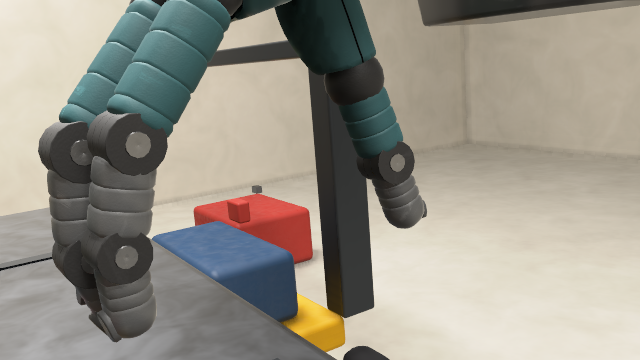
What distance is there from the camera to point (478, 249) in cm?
321.1

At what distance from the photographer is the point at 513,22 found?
607.4 centimetres

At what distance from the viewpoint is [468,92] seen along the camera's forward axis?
674.0cm

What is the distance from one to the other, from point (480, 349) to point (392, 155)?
2088mm

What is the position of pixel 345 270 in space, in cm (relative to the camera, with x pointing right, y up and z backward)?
(7.6, -26.9, -175.2)

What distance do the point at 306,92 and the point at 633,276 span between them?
3.537 metres

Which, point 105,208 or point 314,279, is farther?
point 314,279

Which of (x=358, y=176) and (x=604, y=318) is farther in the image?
(x=604, y=318)

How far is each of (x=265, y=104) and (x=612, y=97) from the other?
3.140 m

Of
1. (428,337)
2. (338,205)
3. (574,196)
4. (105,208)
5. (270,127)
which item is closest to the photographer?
(105,208)

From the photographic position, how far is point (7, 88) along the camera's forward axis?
4.218m

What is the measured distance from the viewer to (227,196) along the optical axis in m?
5.059

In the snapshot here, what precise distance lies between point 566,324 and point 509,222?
1.432m

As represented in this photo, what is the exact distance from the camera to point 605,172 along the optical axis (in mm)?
4827

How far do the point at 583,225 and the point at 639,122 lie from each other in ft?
7.326

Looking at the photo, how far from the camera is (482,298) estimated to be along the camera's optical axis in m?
2.576

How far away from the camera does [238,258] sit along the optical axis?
5.668 feet

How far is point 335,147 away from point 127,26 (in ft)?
5.008

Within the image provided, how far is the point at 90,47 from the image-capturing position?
14.734ft

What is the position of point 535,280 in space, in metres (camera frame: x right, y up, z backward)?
(0.995, -0.464, -2.726)

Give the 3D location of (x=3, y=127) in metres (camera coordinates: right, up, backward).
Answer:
(-2.270, 0.377, -4.234)

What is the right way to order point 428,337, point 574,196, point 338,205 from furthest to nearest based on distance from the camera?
point 574,196 → point 428,337 → point 338,205

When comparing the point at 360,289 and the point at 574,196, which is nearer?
the point at 360,289
